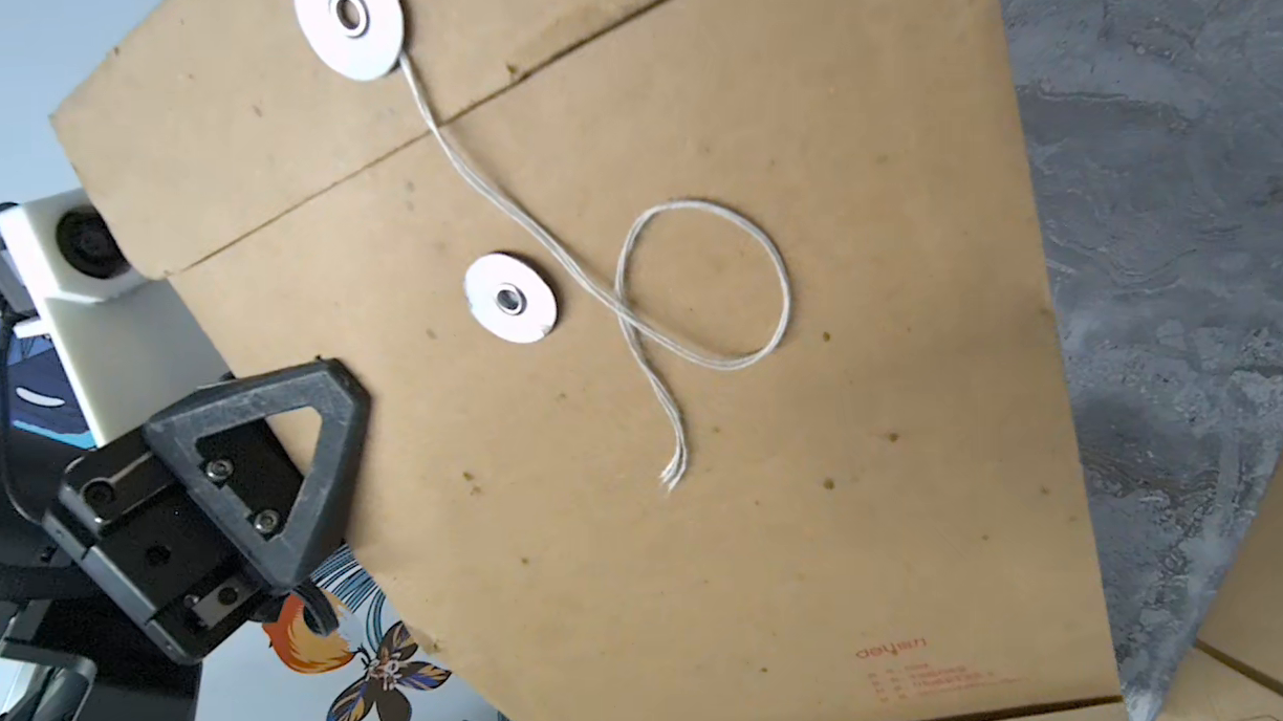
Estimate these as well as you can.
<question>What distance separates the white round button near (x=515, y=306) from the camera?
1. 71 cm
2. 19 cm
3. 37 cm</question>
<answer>2.</answer>
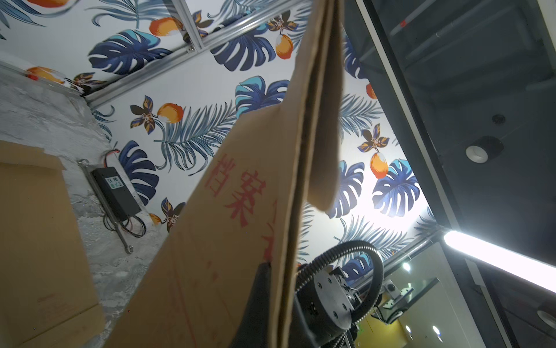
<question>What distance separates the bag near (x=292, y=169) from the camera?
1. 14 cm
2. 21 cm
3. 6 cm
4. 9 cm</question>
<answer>4.</answer>
